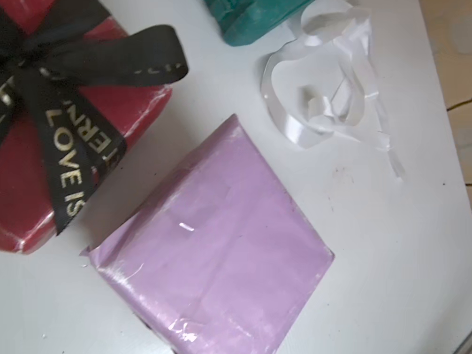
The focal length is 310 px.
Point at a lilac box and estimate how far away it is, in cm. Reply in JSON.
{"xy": [216, 262], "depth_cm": 20.9}
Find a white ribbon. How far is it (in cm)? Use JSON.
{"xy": [307, 121], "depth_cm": 36.1}
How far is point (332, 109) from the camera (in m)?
0.38
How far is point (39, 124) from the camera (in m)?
0.15
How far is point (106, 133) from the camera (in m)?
0.18
